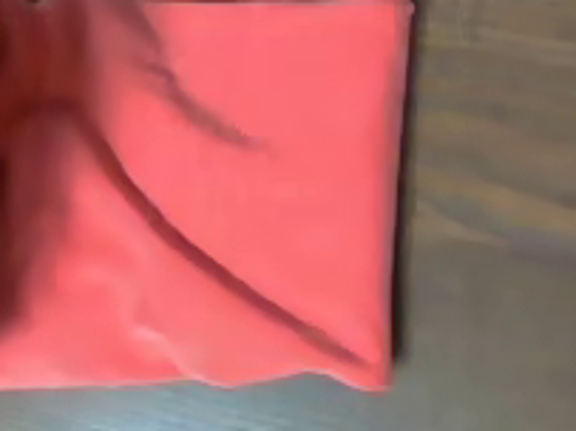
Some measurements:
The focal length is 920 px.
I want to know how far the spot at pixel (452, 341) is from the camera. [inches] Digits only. 15.6
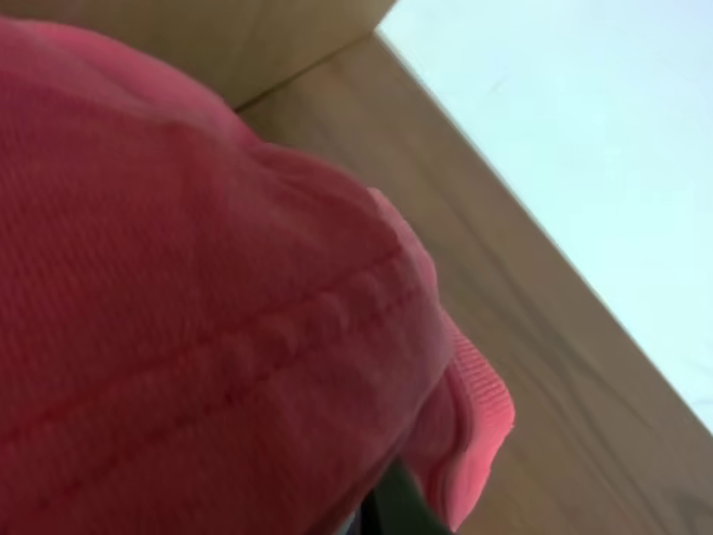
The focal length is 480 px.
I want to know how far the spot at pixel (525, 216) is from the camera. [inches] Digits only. 19.1
